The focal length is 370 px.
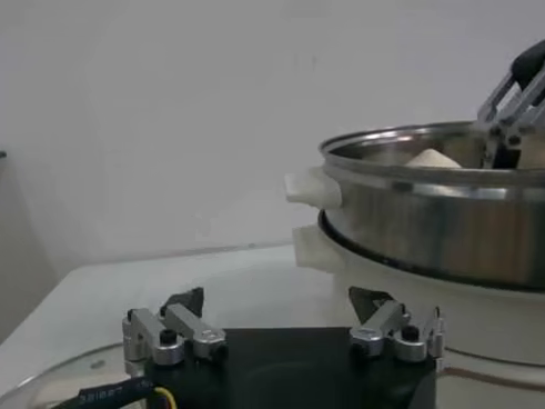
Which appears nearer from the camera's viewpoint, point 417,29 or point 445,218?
point 445,218

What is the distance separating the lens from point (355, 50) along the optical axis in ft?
2.012

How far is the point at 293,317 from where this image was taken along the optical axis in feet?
1.531

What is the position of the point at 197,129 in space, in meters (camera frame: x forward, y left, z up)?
(0.627, 0.131, 0.129)

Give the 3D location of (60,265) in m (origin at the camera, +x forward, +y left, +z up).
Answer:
(0.670, 0.402, -0.114)

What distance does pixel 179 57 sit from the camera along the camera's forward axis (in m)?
0.593

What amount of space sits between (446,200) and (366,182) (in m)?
0.056

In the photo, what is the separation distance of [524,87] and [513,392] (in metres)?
0.196

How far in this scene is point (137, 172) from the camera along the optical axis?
2.090 ft

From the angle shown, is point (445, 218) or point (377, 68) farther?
point (377, 68)

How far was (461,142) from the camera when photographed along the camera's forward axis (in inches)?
16.76

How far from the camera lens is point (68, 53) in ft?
1.890

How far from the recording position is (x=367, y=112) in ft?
2.112

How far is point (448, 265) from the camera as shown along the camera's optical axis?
0.765ft

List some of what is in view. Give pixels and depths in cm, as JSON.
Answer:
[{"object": "steamer wall", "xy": [478, 223], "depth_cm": 21.8}]

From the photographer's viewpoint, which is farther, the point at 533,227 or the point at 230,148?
the point at 230,148

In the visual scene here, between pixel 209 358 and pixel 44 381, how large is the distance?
1.104ft

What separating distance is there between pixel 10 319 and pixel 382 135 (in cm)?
75.9
